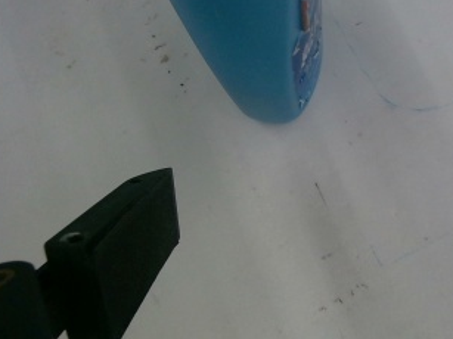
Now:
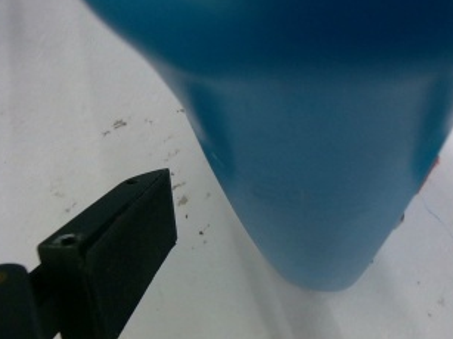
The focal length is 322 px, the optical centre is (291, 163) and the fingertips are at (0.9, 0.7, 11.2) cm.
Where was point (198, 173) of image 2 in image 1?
[176, 36]
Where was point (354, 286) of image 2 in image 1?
[298, 122]
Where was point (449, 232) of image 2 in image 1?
[374, 85]
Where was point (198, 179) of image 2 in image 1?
[176, 41]
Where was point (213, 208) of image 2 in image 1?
[190, 65]
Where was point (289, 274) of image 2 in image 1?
[252, 112]
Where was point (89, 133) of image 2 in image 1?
out of view
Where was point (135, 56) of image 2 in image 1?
out of view
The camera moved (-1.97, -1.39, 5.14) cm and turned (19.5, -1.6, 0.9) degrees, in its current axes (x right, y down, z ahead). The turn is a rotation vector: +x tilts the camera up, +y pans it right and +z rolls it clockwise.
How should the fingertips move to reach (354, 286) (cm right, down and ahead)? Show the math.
Match in image 1: (298, 122)
Lens distortion: small
Corrected for the turn = (298, 122) rotated by (-19.5, 1.6, -0.9) degrees = (307, 233)
Shift in y = 233 - 286 = -53 px
Pixels from centre = 233 - 163 = 70 px
Depth = (focal length * move down - pixels from centre * move ahead) / shift = (322 * (-1.39) - 70 * 5.14) / (-53) = (-447.58 - 359.8) / (-53) = -807.38 / (-53) = 15.2 cm
Right of the camera = (x - centre x) * depth / focal length = (354 - 291) * 15.2 / 322 = 3.0 cm
Down from the camera = (y - centre y) * depth / focal length = (286 - 163) * 15.2 / 322 = 5.8 cm
Offset = (right, down, depth) - fingertips = (3.0, 5.8, 15.2) - (0.9, 0.7, 11.2) = (2.1, 5.1, 4.0) cm
Between the fingers? no
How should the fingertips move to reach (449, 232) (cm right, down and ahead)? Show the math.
Match in image 1: (374, 85)
Lens distortion: small
Corrected for the turn = (374, 85) rotated by (-19.5, 1.6, -0.9) degrees = (381, 195)
Shift in x = 381 - 449 = -68 px
Pixels from centre = 381 - 291 = 90 px
Depth = (focal length * move right - pixels from centre * move ahead) / shift = (322 * (-1.97) - 90 * 5.14) / (-68) = (-634.34 - 462.6) / (-68) = -1096.94 / (-68) = 16.1 cm
Right of the camera = (x - centre x) * depth / focal length = (449 - 291) * 16.1 / 322 = 7.9 cm
Down from the camera = (y - centre y) * depth / focal length = (232 - 163) * 16.1 / 322 = 3.5 cm
Offset = (right, down, depth) - fingertips = (7.9, 3.5, 16.1) - (0.9, 0.7, 11.2) = (7.0, 2.8, 4.9) cm
Between the fingers? no
